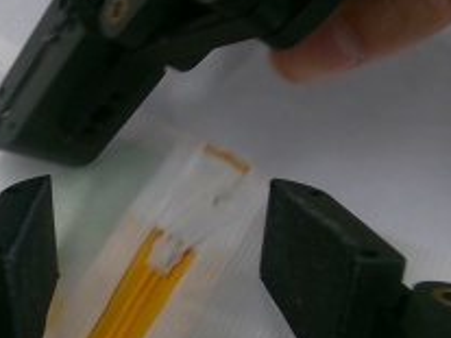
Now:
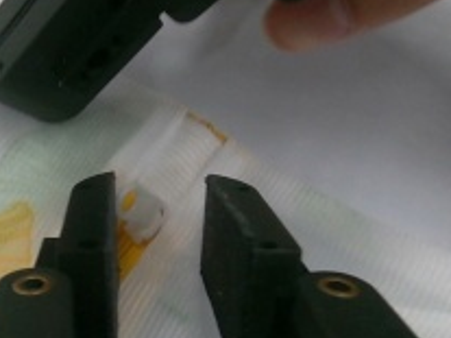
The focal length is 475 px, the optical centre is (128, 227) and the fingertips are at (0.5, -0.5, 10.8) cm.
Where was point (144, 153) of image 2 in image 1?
[165, 191]
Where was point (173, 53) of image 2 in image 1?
[191, 86]
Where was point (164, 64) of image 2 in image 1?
[183, 96]
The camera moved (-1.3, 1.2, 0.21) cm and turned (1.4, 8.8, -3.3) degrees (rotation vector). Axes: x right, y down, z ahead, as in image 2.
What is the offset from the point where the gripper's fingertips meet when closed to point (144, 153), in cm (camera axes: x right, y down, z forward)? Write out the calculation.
Same point in image 1: (165, 191)
Lens distortion: small
Corrected for the turn = (165, 191) rotated by (-1.4, -8.8, 3.3) degrees = (94, 203)
Shift in x = 94 - 144 = -50 px
Pixels from centre = 94 - 128 = -34 px
Depth = (focal length · move right - pixels from centre · move ahead) / shift = (475 · (-1.3) - (-34) · 0.21) / (-50) = (-617.5 - (-7.14)) / (-50) = -610.36 / (-50) = 12.2 cm
Right of the camera = (x - centre x) · depth / focal length = (144 - 128) · 12.2 / 475 = 0.4 cm
Down from the camera = (y - centre y) · depth / focal length = (153 - 227) · 12.2 / 475 = -1.9 cm
Offset = (right, down, depth) - fingertips = (0.4, -1.9, 12.2) - (0.5, -0.5, 10.8) = (-0.1, -1.4, 1.4) cm
Between the fingers? no
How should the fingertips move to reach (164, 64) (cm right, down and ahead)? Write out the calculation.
Same point in image 1: (183, 96)
Lens distortion: small
Corrected for the turn = (183, 96) rotated by (-1.4, -8.8, 3.3) degrees = (117, 111)
Shift in x = 117 - 164 = -47 px
Pixels from centre = 117 - 128 = -11 px
Depth = (focal length · move right - pixels from centre · move ahead) / shift = (475 · (-1.3) - (-11) · 0.21) / (-47) = (-617.5 - (-2.31)) / (-47) = -615.19 / (-47) = 13.1 cm
Right of the camera = (x - centre x) · depth / focal length = (164 - 128) · 13.1 / 475 = 1.0 cm
Down from the camera = (y - centre y) · depth / focal length = (64 - 227) · 13.1 / 475 = -4.5 cm
Offset = (right, down, depth) - fingertips = (1.0, -4.5, 13.1) - (0.5, -0.5, 10.8) = (0.5, -4.0, 2.3) cm
Between the fingers? no
